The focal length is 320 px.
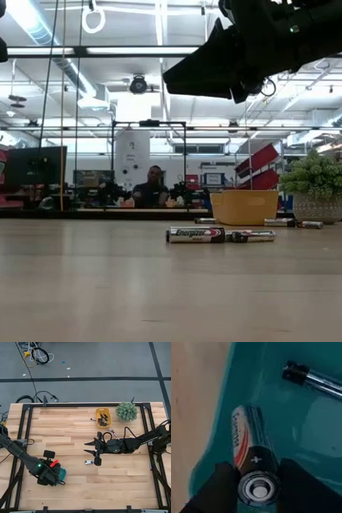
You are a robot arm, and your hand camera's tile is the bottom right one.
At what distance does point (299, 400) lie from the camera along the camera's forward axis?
0.180 m

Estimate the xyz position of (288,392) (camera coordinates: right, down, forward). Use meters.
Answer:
(0.017, -0.019, 0.179)

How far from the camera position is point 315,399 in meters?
0.178

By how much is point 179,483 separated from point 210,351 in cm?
9.4

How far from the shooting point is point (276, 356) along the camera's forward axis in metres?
0.173

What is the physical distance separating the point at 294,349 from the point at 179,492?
12.4cm

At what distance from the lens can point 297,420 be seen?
0.605 feet

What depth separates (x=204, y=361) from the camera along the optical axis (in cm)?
18.6

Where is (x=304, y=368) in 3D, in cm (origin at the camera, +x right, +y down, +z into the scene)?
(2.4, -3.0, 16.9)

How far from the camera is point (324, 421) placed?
0.182m

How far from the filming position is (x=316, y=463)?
191 mm

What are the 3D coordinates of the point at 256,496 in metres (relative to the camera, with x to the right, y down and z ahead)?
(0.000, 0.019, 0.090)

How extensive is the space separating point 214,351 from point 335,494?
0.411 feet

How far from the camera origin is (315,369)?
0.567 ft

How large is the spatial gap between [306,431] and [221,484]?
0.107m

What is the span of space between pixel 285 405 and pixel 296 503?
110mm

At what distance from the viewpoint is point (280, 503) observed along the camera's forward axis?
85 millimetres
